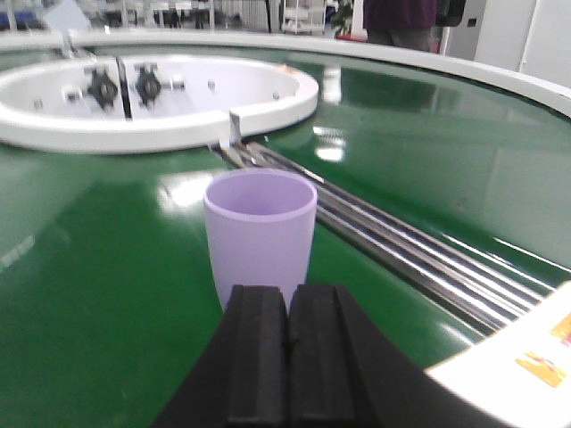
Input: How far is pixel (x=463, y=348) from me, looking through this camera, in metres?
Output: Approx. 0.317 metres
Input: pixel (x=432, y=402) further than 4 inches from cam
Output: Nope
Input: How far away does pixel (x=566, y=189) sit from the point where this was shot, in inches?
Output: Approx. 22.2 inches
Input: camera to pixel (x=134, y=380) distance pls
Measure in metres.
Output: Approx. 0.282 metres
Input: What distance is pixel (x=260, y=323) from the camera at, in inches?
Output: Approx. 3.8 inches
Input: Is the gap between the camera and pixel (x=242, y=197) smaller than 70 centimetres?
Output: Yep
